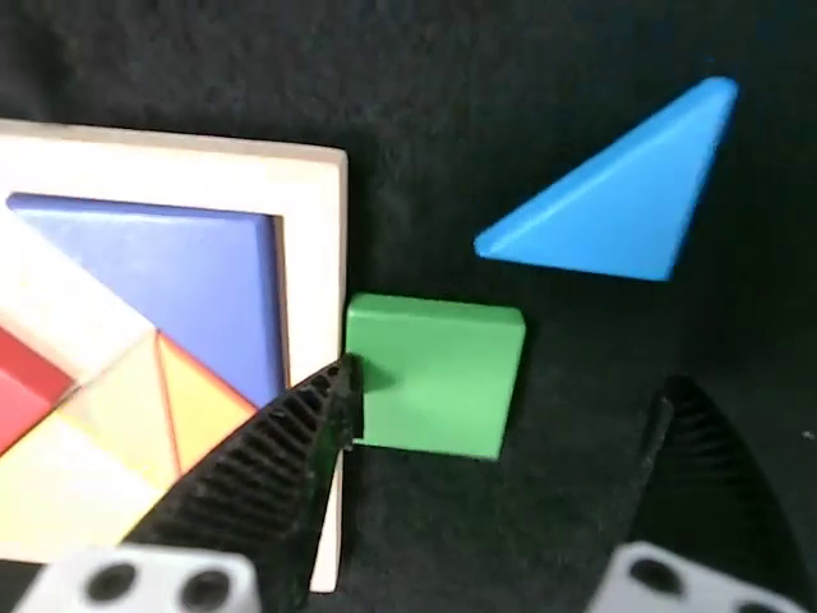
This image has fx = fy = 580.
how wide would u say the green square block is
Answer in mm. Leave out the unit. 32
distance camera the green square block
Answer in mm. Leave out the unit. 123
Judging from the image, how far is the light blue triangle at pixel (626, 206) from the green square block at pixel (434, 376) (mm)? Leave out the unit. 51
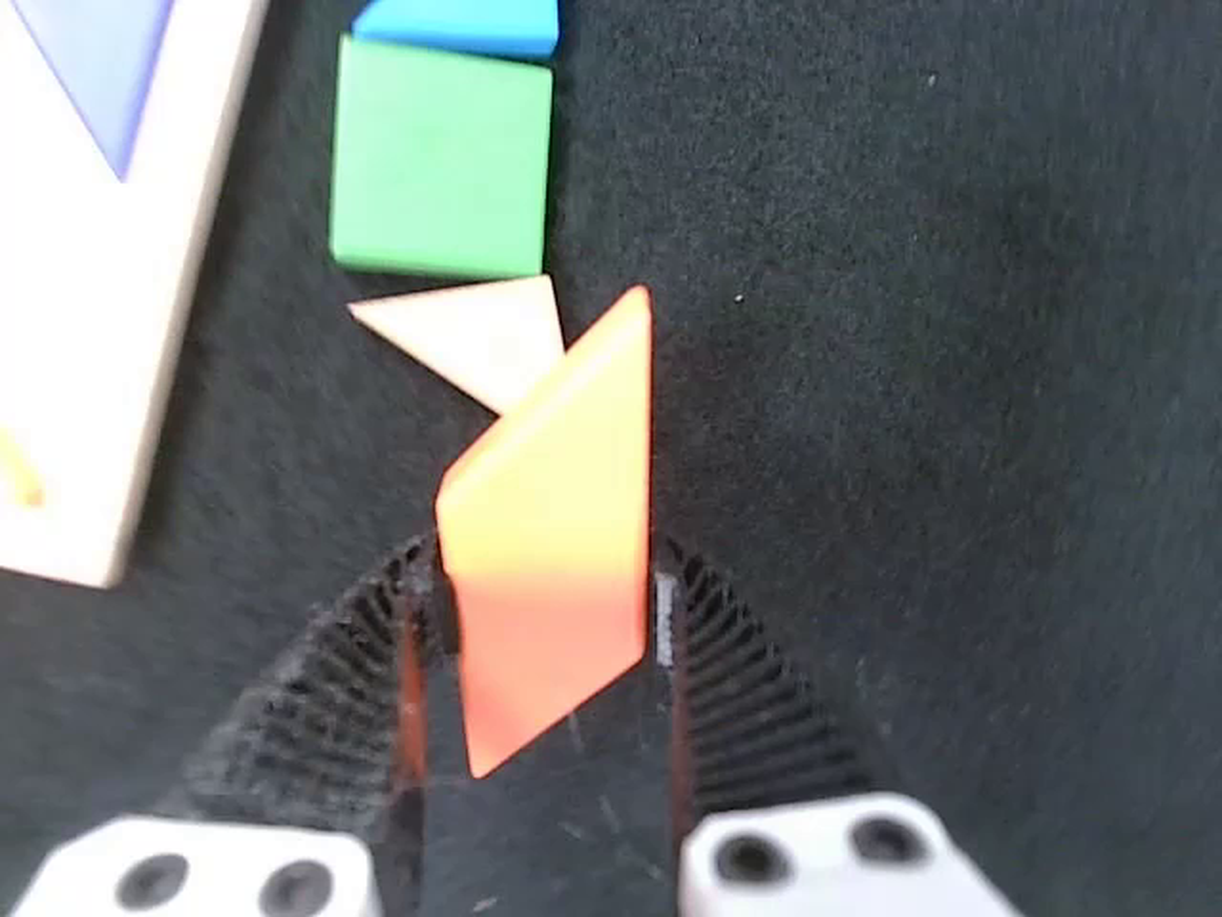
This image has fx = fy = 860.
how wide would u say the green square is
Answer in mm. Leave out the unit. 36
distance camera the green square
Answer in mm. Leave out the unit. 152
